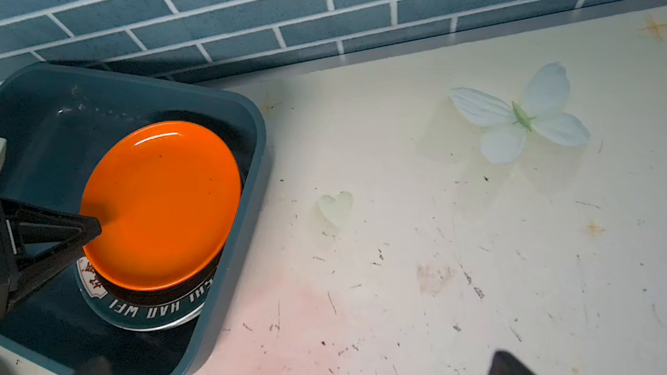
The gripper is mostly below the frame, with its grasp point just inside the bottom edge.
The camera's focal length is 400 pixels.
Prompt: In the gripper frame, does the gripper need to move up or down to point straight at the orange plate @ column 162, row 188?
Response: Down

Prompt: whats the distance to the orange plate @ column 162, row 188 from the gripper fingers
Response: Approx. 12.5 in

